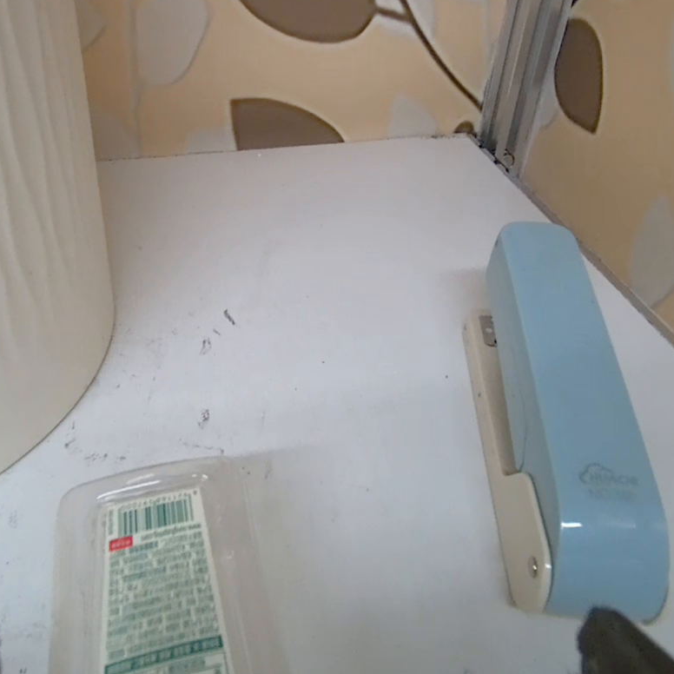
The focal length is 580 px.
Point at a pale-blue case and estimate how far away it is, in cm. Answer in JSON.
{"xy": [572, 419], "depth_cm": 19.6}
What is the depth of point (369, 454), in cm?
25.0
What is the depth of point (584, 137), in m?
0.461
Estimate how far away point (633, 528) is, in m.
0.175
